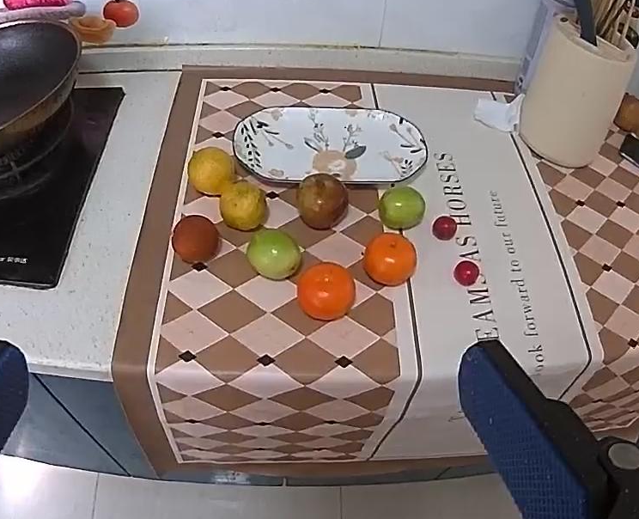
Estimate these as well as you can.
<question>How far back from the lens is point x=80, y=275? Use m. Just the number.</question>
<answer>0.598</answer>
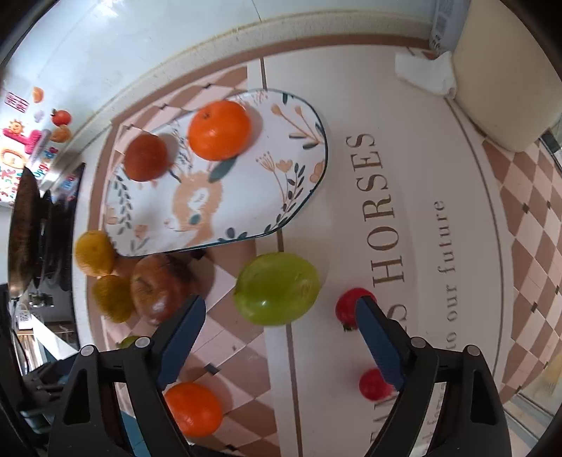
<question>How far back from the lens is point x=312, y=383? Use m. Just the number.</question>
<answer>0.164</answer>
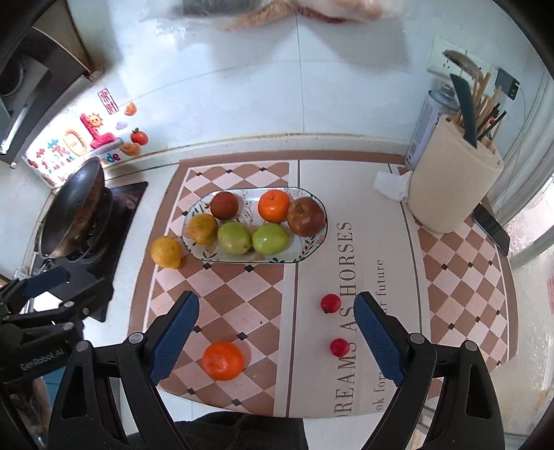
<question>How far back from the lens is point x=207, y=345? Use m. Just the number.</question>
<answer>0.322</answer>
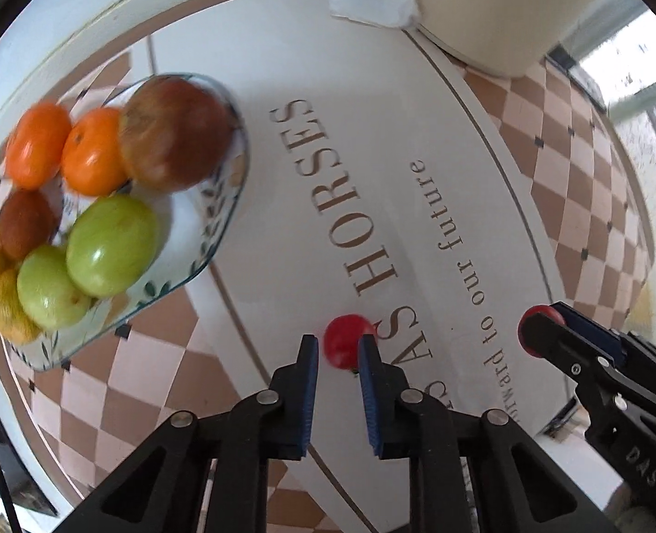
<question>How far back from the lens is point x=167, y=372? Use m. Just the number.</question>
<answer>0.159</answer>
